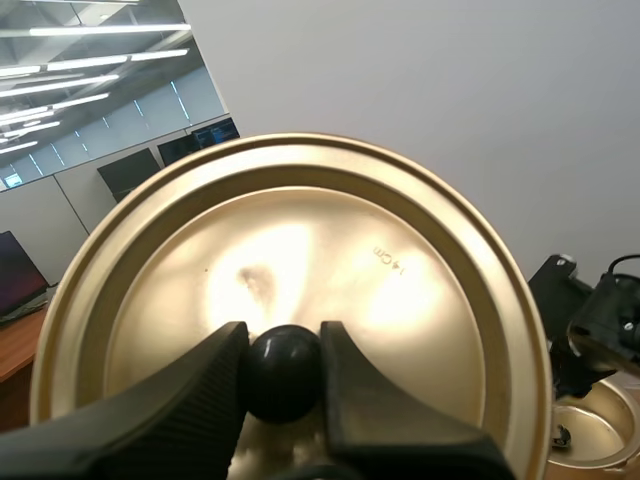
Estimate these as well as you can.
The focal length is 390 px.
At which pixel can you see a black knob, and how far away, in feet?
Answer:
(285,375), 0.4 ft
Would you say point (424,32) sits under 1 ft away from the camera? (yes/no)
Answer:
no
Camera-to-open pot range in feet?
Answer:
1.6 ft
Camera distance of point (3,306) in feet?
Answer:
7.2 ft
